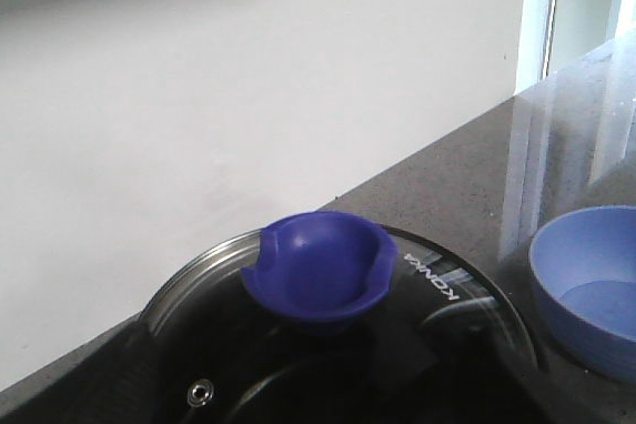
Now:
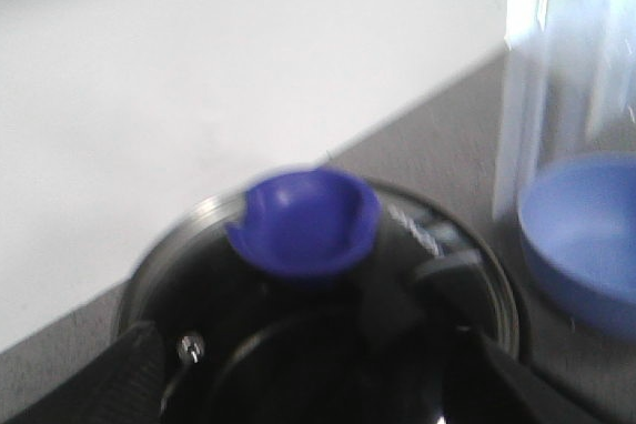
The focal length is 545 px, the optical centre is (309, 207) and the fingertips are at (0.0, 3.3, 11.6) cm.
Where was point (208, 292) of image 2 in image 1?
[217, 336]
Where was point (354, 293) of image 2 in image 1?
[367, 337]
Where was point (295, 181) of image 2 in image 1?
[310, 224]
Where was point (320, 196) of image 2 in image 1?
[335, 240]
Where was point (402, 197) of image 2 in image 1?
[414, 241]
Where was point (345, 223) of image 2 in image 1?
[362, 267]
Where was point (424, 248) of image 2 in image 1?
[439, 293]
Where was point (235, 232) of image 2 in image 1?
[253, 276]
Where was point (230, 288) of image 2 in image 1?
[239, 332]
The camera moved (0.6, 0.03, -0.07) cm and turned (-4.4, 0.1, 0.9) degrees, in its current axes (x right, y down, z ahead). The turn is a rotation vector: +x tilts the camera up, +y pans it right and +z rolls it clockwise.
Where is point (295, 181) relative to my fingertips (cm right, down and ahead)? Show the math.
In image 1: (310, 224)
Lens distortion: small
Without the rotation = (310, 224) rotated by (4.4, -0.1, -0.9) degrees = (309, 182)
Shift in x = 309 - 295 = 14 px
Pixels from centre = 309 - 309 = 0 px
Depth = (focal length * move right - pixels from centre * move ahead) / shift = (545 * 0.6 - 0 * (-0.07)) / 14 = (327 - 0) / 14 = 327 / 14 = 23.4 cm
Right of the camera = (x - centre x) * depth / focal length = (295 - 309) * 23.4 / 545 = -0.6 cm
Down from the camera = (y - centre y) * depth / focal length = (181 - 207) * 23.4 / 545 = -1.1 cm
Offset = (right, down, depth) - fingertips = (-0.6, -1.1, 23.4) - (0.0, 3.3, 11.6) = (-0.6, -4.4, 11.8) cm
Would the fingertips close on that exact spot? no
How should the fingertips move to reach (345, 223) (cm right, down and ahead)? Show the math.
In image 1: (362, 267)
Lens distortion: small
Without the rotation = (362, 267) rotated by (4.4, -0.1, -0.9) degrees = (361, 224)
Shift in x = 361 - 345 = 16 px
Pixels from centre = 361 - 309 = 52 px
Depth = (focal length * move right - pixels from centre * move ahead) / shift = (545 * 0.6 - 52 * (-0.07)) / 16 = (327 - (-3.64)) / 16 = 330.64 / 16 = 20.7 cm
Right of the camera = (x - centre x) * depth / focal length = (345 - 309) * 20.7 / 545 = 1.4 cm
Down from the camera = (y - centre y) * depth / focal length = (223 - 207) * 20.7 / 545 = 0.6 cm
Offset = (right, down, depth) - fingertips = (1.4, 0.6, 20.7) - (0.0, 3.3, 11.6) = (1.4, -2.7, 9.1) cm
Would the fingertips close on that exact spot? no
